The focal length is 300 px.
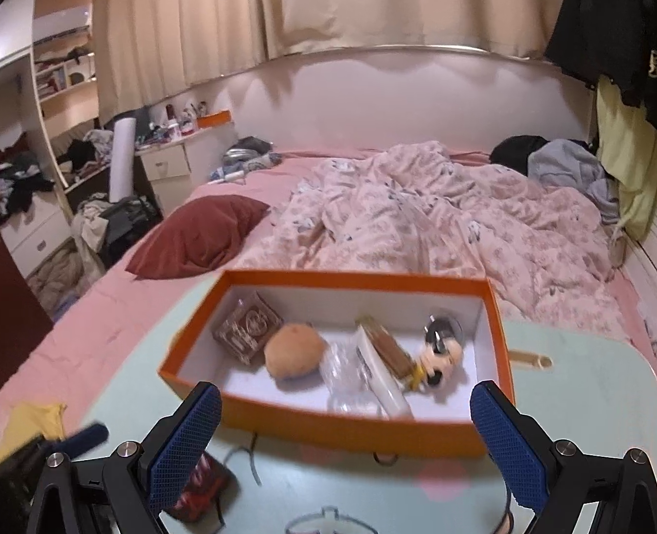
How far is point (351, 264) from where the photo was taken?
1.671ft

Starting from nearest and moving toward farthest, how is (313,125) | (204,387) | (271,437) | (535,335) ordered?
(204,387) < (271,437) < (535,335) < (313,125)

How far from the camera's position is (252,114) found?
1.495 m

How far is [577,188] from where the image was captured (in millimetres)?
791

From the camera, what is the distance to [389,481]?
16.3 cm

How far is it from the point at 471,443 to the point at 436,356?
0.073 meters

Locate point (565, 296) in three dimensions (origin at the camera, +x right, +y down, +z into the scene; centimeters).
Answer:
(49.7, 4.9, 48.8)

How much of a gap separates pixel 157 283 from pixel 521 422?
970 mm

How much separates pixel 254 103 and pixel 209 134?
29.4 cm

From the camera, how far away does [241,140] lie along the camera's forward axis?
1.533 meters

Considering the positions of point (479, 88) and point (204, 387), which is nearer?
point (204, 387)

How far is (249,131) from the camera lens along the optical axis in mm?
1569

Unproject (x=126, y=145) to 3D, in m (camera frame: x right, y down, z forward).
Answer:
(-1.150, -0.721, 1.334)

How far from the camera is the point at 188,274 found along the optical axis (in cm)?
83.7

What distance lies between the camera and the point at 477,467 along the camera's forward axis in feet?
0.518

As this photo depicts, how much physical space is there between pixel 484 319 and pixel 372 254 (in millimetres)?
321

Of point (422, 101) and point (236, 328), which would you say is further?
point (422, 101)

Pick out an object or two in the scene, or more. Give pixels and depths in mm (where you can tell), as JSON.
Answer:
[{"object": "crinkled clear plastic bag", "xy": [347, 373]}, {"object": "white-and-brown oblong package", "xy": [382, 361], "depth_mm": 229}, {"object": "brown patterned card box", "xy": [247, 327], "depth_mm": 258}, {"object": "round tan bun-like plush", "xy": [295, 350], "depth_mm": 236}]
